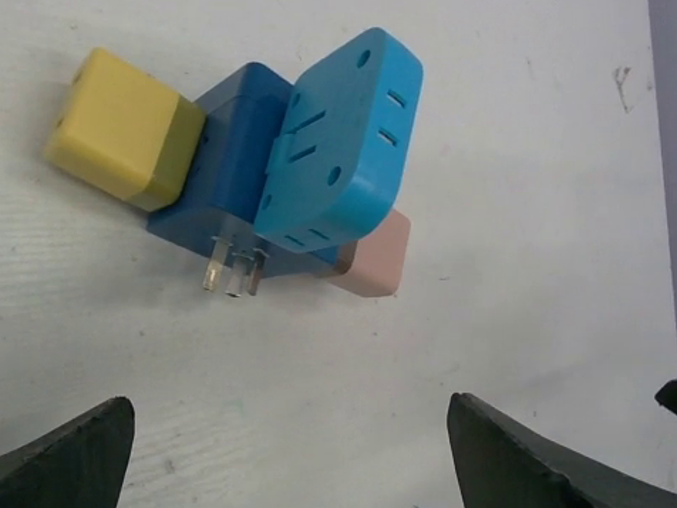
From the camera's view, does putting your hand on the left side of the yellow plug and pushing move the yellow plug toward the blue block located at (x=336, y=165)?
yes
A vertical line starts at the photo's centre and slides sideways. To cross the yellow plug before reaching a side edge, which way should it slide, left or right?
left
